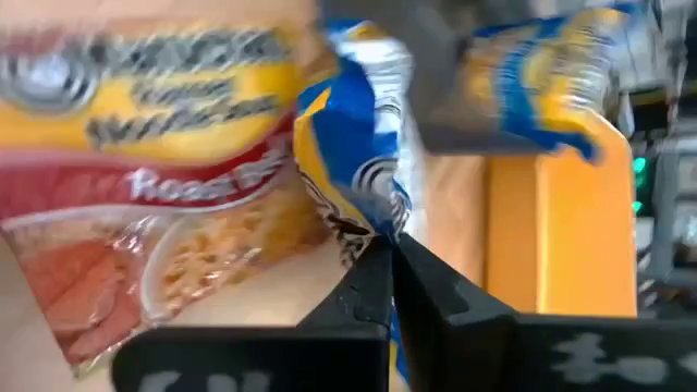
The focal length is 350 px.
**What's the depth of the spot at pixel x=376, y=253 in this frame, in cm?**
9 centimeters

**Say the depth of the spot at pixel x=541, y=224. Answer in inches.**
11 inches

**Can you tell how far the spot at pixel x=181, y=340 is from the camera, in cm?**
3 centimeters

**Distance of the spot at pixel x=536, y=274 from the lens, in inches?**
11 inches

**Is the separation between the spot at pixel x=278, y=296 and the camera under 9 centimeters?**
no

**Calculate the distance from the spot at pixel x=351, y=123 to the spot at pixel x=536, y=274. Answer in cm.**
24 centimeters

